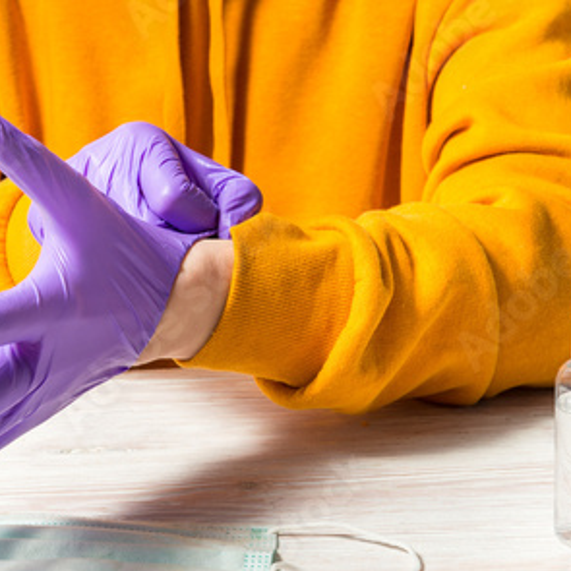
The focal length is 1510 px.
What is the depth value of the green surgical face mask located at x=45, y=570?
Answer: 54.7 centimeters
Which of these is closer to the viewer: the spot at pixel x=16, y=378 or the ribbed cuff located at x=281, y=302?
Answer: The spot at pixel x=16, y=378
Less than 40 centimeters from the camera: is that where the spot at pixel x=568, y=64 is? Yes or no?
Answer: No
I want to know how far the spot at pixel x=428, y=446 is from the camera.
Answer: 63.9 centimeters
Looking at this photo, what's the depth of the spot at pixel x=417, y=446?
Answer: 64.0 centimeters
